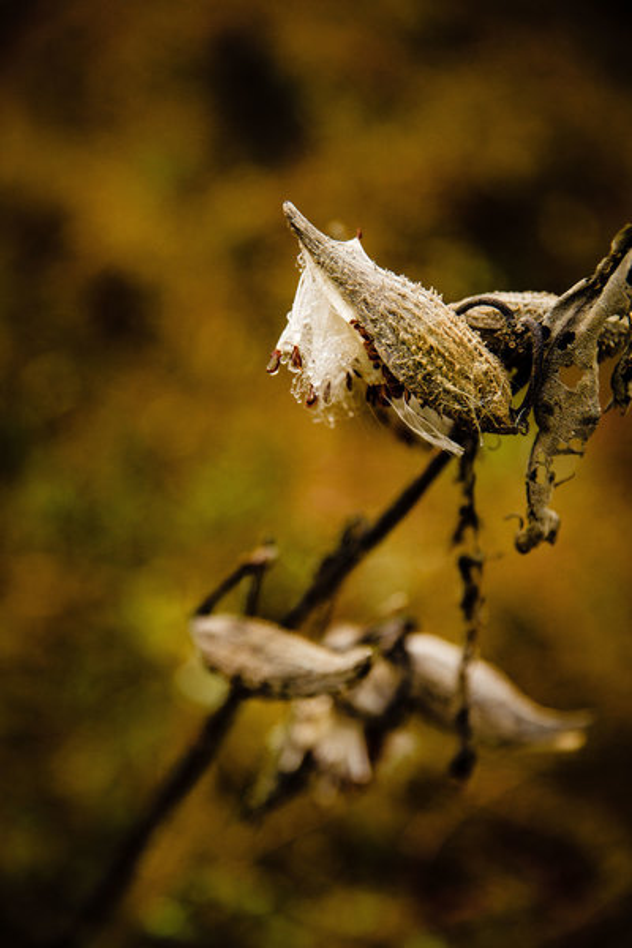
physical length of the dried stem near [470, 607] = 0.105 m
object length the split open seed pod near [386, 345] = 0.081 m
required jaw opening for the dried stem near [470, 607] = 0.006 m
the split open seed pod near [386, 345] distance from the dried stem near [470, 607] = 0.093 m
